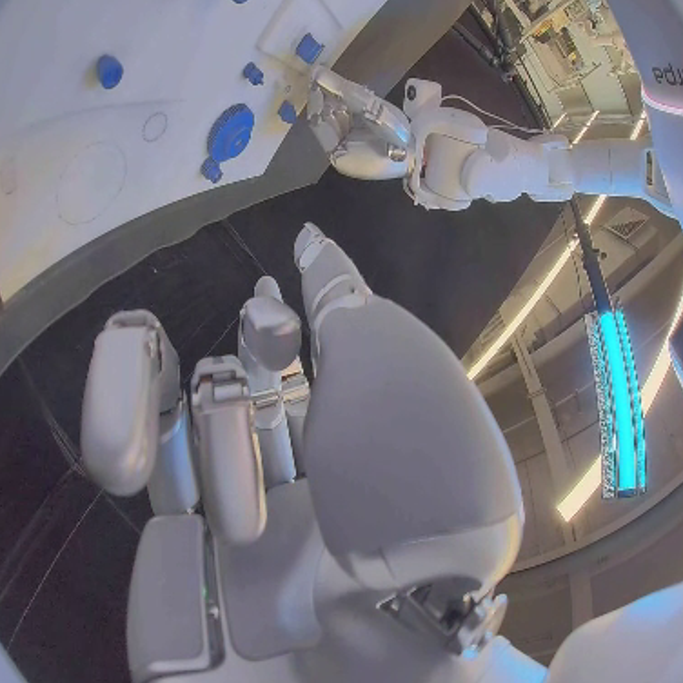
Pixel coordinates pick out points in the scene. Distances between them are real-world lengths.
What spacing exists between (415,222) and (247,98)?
3.349 feet

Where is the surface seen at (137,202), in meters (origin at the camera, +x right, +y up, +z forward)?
(-0.199, 0.107, 0.173)

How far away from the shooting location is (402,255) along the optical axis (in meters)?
1.13

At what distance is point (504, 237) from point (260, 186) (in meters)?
1.29

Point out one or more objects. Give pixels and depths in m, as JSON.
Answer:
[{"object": "disc", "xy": [231, 133], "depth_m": 0.207}]

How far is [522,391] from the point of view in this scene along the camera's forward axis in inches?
93.51

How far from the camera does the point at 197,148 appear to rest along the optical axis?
0.20 m

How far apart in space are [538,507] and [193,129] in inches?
129.38

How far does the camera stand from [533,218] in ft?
3.65

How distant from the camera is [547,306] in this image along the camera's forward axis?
96.51 inches

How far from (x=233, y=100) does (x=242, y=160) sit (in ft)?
0.38

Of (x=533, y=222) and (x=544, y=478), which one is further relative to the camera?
(x=544, y=478)

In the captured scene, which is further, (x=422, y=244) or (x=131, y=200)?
(x=422, y=244)

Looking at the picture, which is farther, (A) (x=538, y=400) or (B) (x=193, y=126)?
(A) (x=538, y=400)

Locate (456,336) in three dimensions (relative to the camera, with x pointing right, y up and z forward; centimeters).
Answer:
(65.0, 1.7, 129.4)

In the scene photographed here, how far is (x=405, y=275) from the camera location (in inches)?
45.83

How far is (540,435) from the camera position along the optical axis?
2154 millimetres

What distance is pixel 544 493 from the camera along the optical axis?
1.94m
